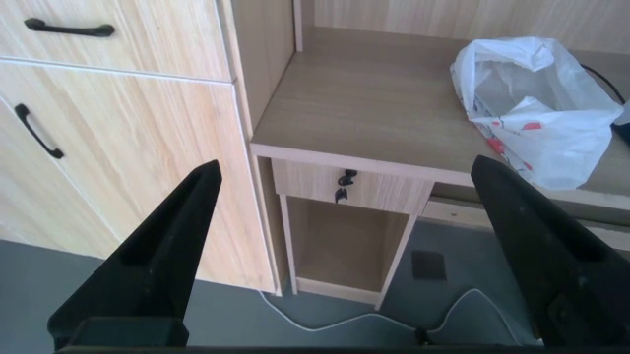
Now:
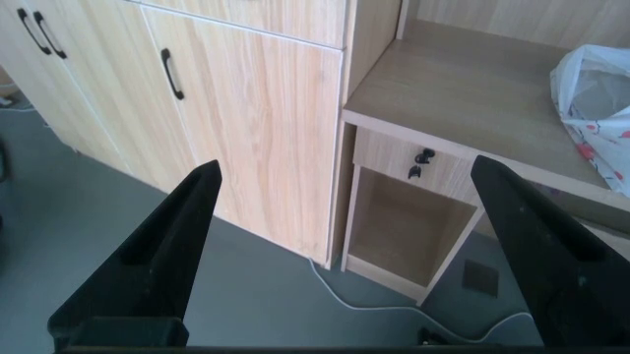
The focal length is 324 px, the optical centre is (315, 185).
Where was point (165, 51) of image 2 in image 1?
[21, 107]
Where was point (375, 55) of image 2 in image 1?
[276, 74]
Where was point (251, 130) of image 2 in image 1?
[155, 178]
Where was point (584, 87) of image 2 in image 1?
[482, 77]
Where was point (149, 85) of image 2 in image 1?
[14, 146]
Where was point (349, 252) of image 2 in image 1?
[297, 275]
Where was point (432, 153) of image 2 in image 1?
[354, 173]
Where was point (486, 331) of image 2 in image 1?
[443, 318]
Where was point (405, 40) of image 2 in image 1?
[306, 52]
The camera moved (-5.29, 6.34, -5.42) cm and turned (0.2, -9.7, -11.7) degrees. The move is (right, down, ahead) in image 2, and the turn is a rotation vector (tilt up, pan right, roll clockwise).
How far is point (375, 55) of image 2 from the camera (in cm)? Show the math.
In image 1: (276, 74)
Lens distortion: small
Without the rotation = (276, 74) rotated by (-0.2, 9.7, 11.7) degrees = (354, 75)
Shift in x = 354 - 375 = -21 px
Pixels from centre = 354 - 315 = 39 px
Depth = (focal length * move right - pixels from centre * move ahead) / shift = (324 * (-5.29) - 39 * (-5.42)) / (-21) = (-1713.96 - (-211.38)) / (-21) = -1502.58 / (-21) = 71.6 cm
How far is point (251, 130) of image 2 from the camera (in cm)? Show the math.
In image 1: (155, 178)
Lens distortion: small
Without the rotation = (155, 178) rotated by (-0.2, 9.7, 11.7) degrees = (222, 155)
Shift in x = 222 - 251 = -29 px
Pixels from centre = 222 - 315 = -93 px
Depth = (focal length * move right - pixels from centre * move ahead) / shift = (324 * (-5.29) - (-93) * (-5.42)) / (-29) = (-1713.96 - 504.06) / (-29) = -2218.02 / (-29) = 76.5 cm
